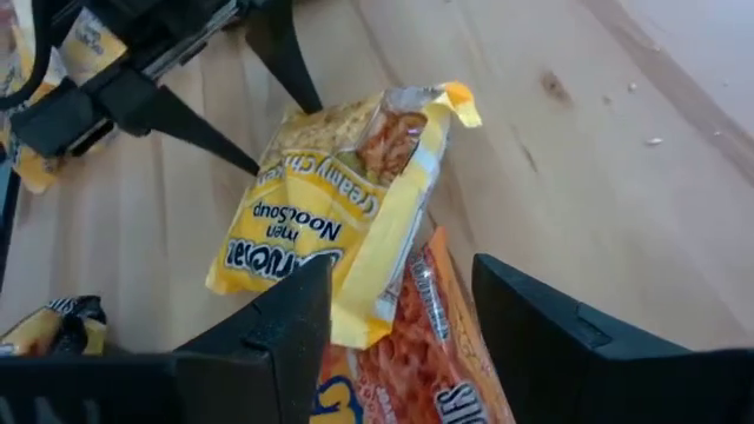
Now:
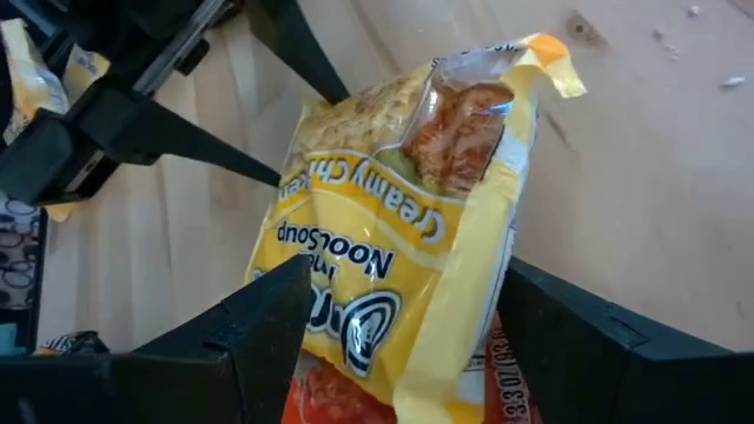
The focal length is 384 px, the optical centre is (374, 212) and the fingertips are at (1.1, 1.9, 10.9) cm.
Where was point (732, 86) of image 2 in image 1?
[654, 144]
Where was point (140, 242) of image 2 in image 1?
[130, 217]
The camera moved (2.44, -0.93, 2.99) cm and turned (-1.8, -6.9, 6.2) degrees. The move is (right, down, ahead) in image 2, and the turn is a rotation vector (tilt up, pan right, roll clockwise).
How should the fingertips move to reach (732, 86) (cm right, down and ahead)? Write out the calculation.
Same point in image 1: (654, 144)
Lens distortion: small, but the shift is too small to rely on once the turn is undone
Depth ≈ 11.8 cm
Right of the camera = (x - centre x) · depth / focal length = (732 - 374) · 11.8 / 384 = 11.0 cm
Down from the camera = (y - centre y) · depth / focal length = (86 - 212) · 11.8 / 384 = -3.9 cm
Offset = (right, down, depth) - fingertips = (11.0, -3.9, 11.8) - (1.1, 1.9, 10.9) = (9.9, -5.8, 0.9) cm
Is that point where the fingertips would close? no
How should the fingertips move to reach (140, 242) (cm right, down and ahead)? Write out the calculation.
Same point in image 1: (130, 217)
Lens distortion: small
With the camera's turn undone = (130, 217) rotated by (1.8, 6.9, -6.2) degrees = (192, 227)
Shift in x = 192 - 140 = 52 px
Pixels from centre = 192 - 374 = -182 px
Depth = (focal length · move right - pixels from centre · move ahead) / shift = (384 · 2.44 - (-182) · 2.99) / 52 = (936.96 - (-544.18)) / 52 = 1481.14 / 52 = 28.5 cm
Right of the camera = (x - centre x) · depth / focal length = (140 - 374) · 28.5 / 384 = -17.4 cm
Down from the camera = (y - centre y) · depth / focal length = (242 - 212) · 28.5 / 384 = 2.2 cm
Offset = (right, down, depth) - fingertips = (-17.4, 2.2, 28.5) - (1.1, 1.9, 10.9) = (-18.5, 0.3, 17.6) cm
Is that point where the fingertips would close? no
